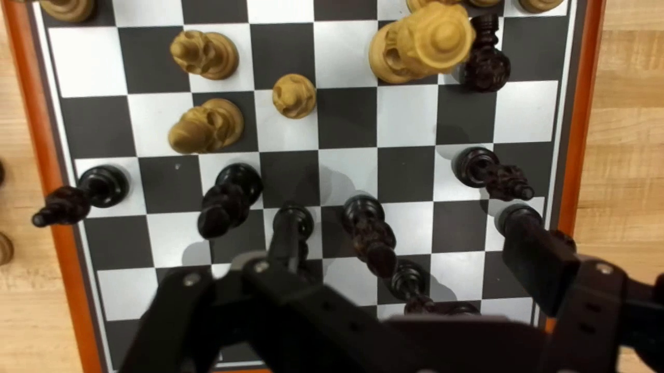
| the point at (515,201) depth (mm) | 268 |
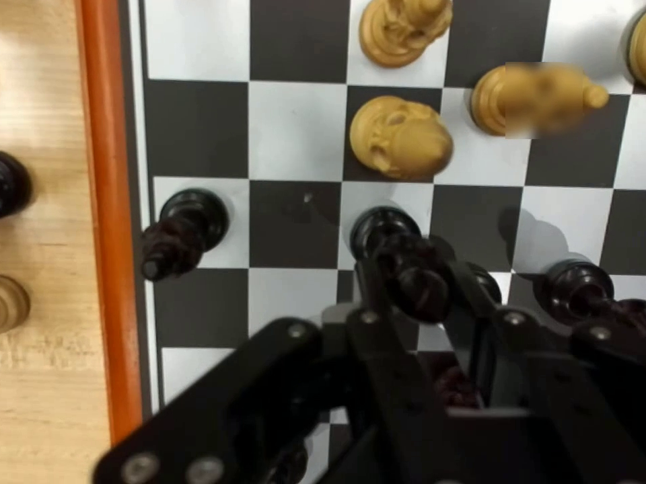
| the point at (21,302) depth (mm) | 238 |
